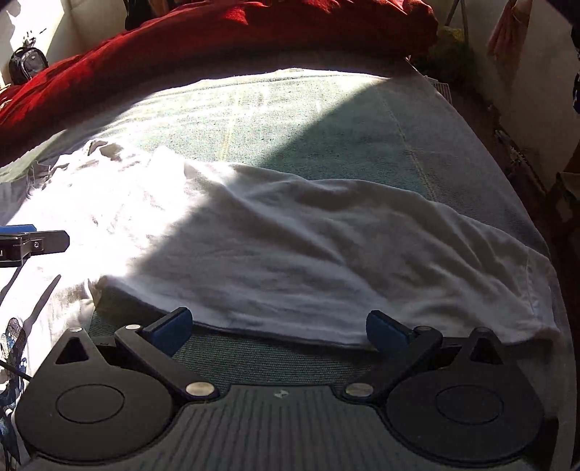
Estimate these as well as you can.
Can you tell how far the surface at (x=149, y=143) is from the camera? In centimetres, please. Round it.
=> 29 cm.
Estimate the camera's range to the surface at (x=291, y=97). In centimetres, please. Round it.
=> About 31 cm from the camera.
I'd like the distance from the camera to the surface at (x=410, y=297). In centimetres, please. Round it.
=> The surface at (x=410, y=297) sits about 16 cm away.
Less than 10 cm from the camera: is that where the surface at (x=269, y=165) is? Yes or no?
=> No
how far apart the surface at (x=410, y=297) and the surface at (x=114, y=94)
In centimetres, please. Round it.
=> Roughly 64 cm.
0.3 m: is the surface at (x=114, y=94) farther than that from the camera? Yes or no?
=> Yes
